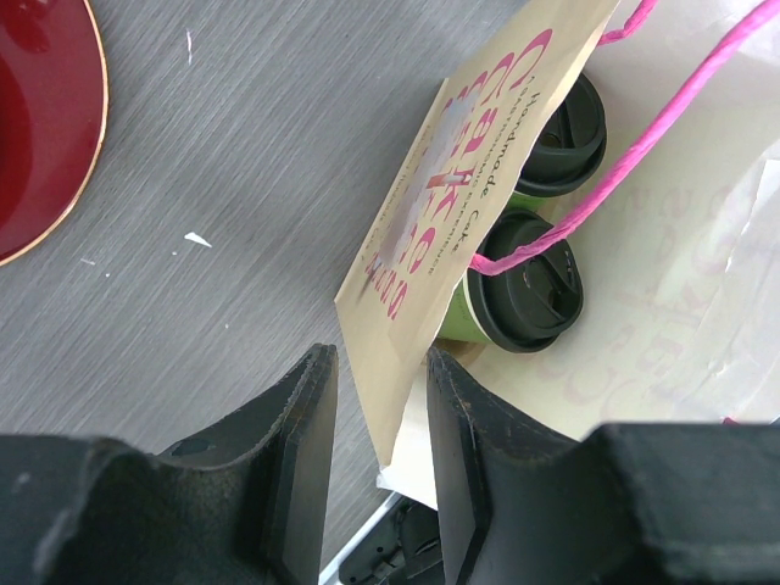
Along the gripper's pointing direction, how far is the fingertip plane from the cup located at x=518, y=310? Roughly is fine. Approx. 8 cm.
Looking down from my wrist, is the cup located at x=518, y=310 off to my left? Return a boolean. False
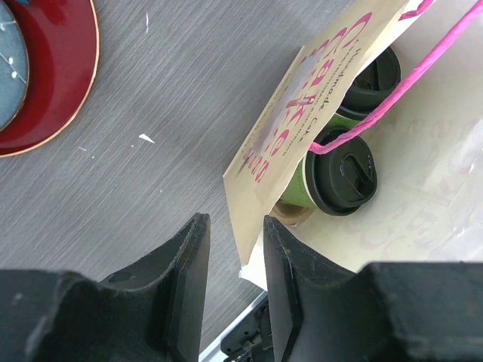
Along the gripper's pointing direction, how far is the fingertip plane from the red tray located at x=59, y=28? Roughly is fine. Approx. 30 cm.
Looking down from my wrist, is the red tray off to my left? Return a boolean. True
